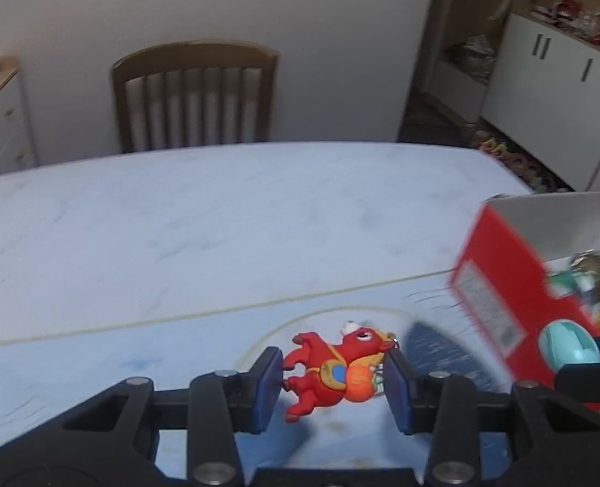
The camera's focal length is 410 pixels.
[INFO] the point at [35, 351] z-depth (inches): 11.8
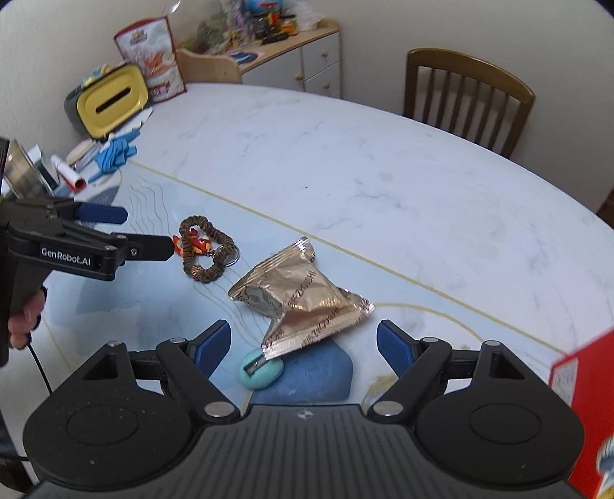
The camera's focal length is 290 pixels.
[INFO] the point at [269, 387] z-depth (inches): 8.8
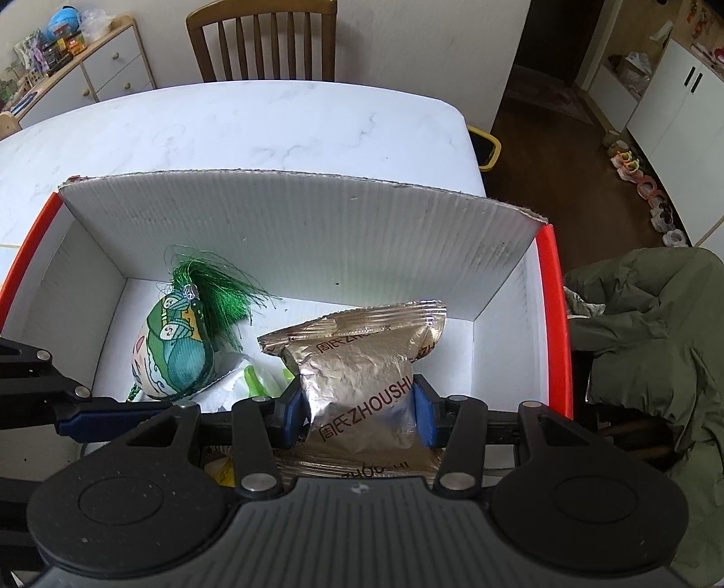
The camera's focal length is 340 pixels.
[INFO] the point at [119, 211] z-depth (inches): 6.3
